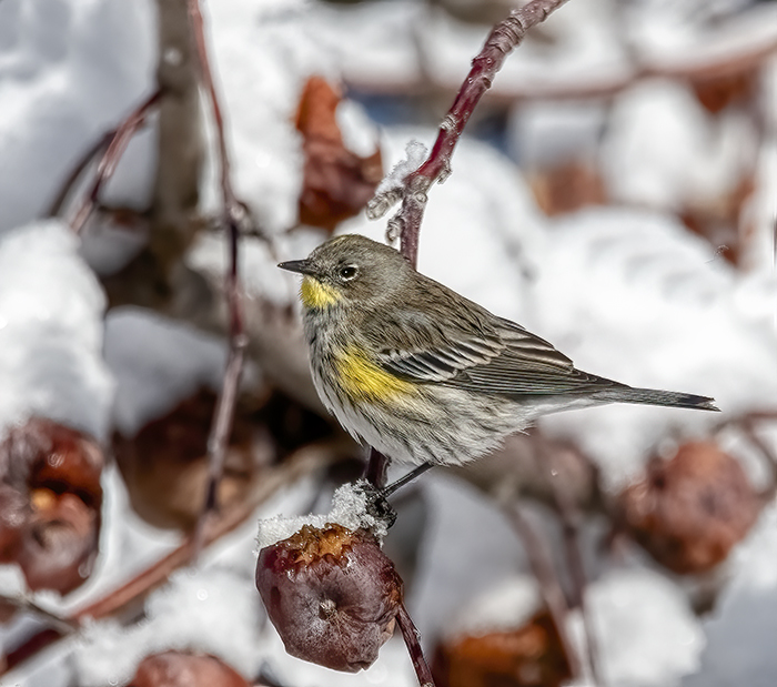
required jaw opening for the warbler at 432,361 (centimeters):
5.5
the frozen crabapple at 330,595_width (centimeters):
3.6
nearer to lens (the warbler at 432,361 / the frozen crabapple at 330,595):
frozen crabapple
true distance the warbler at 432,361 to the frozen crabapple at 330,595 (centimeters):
12.7
